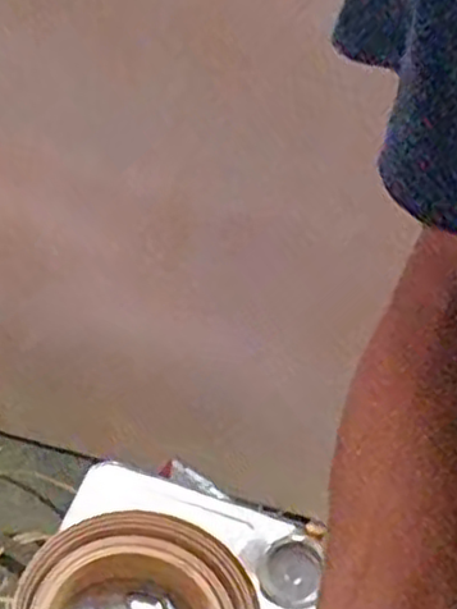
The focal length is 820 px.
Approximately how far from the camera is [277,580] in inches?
25.42

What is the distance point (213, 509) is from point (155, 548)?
8.0cm

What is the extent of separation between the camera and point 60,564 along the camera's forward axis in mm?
589

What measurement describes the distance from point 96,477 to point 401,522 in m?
0.37

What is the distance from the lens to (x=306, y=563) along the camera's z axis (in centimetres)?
65.1

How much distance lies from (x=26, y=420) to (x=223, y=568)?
946mm

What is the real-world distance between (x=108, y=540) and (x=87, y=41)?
52.1 centimetres

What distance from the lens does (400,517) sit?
1.196 feet

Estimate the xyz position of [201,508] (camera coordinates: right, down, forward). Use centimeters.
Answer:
(-2.2, 17.2, 67.9)

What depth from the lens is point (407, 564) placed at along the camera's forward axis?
1.174 feet

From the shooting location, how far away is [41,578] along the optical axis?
58.0 cm

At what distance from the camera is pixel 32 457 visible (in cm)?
148.2

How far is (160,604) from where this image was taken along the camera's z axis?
621 mm

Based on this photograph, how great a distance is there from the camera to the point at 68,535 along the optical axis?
602 millimetres

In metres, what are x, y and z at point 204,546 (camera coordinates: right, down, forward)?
(-0.018, 0.188, 0.623)

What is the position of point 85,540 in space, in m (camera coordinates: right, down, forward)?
(-0.109, 0.181, 0.605)
